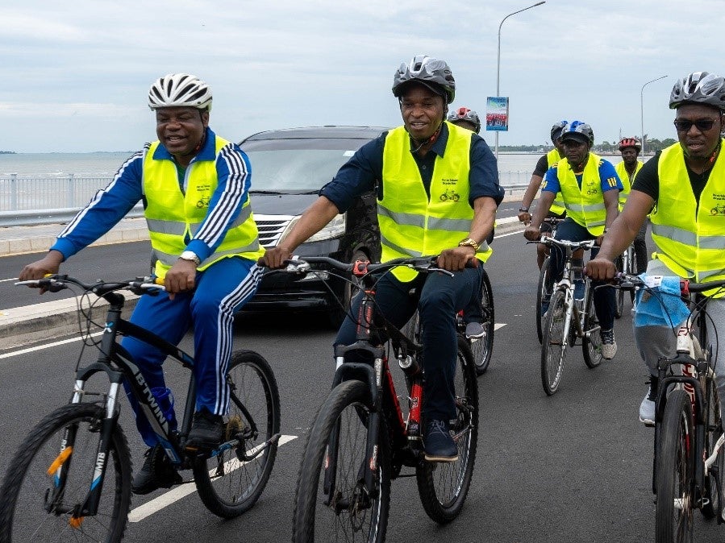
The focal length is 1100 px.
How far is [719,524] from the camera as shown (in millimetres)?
4966

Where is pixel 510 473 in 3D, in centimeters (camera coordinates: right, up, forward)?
(79, -108, 585)

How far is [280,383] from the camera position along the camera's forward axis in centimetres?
817

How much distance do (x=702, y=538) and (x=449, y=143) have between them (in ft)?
6.82

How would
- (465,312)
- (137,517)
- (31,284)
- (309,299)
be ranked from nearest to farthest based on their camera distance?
(31,284)
(137,517)
(465,312)
(309,299)

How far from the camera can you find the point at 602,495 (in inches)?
214

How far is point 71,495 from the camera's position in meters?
3.97

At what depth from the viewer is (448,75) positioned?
15.3 ft

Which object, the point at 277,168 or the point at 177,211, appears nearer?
the point at 177,211

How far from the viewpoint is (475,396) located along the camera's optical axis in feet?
16.9

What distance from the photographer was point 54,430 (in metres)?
3.83

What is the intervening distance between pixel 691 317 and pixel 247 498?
228cm

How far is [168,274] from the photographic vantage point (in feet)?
14.0

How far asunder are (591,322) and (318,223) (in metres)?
4.61

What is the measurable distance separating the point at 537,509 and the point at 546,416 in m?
2.01

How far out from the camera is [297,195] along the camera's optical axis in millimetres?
11046

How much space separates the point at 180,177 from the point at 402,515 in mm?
1883

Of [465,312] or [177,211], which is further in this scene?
[465,312]

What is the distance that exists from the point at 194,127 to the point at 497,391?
3980 millimetres

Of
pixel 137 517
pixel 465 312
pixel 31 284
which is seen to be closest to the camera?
pixel 31 284

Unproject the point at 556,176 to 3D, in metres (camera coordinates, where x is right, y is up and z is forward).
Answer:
(1.70, 0.83, 9.52)

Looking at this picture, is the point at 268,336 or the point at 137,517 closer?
the point at 137,517

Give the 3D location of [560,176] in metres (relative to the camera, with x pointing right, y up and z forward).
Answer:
(1.73, 0.83, 9.49)
